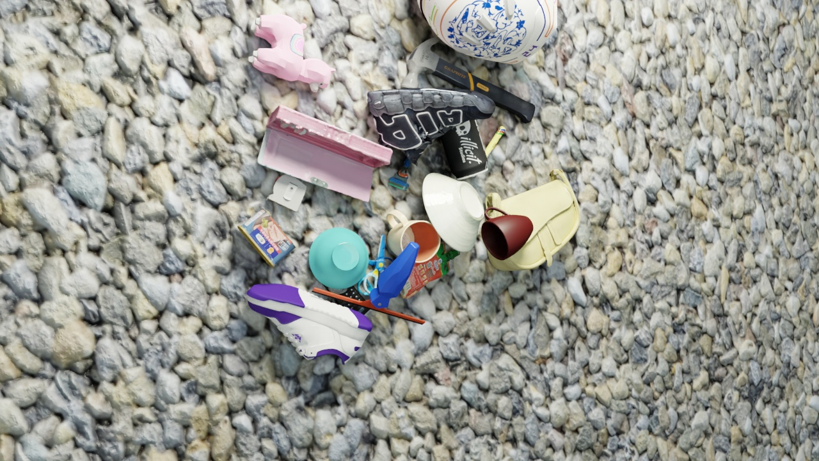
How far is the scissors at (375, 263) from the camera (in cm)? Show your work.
Edges: (385, 236), (364, 295)
True span across the line of sight ≈ 12.7 cm
Span in the image = √((385 − 364)² + (295 − 236)²) = 63 px
Focal length ≈ 590 px
Depth = focal length × true span ÷ span in the image = 590 × 12.7 ÷ 63 = 118.9 cm
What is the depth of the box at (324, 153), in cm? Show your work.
Edges: (268, 118), (388, 164)
True span across the line of sight ≈ 24.3 cm
Span in the image = √((388 − 268)² + (164 − 118)²) = 129 px
Depth = focal length × true span ÷ span in the image = 590 × 24.3 ÷ 129 = 111.1 cm
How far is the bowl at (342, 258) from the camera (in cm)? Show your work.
Edges: (338, 227), (338, 290)
True span across the line of sight ≈ 12.1 cm
Span in the image = 290 − 227 = 63 px
Depth = focal length × true span ÷ span in the image = 590 × 12.1 ÷ 63 = 113.3 cm
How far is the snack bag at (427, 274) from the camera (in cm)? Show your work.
Edges: (401, 295), (457, 250)
True span across the line of sight ≈ 14.9 cm
Span in the image = √((457 − 401)² + (295 − 250)²) = 72 px
Depth = focal length × true span ÷ span in the image = 590 × 14.9 ÷ 72 = 122.1 cm
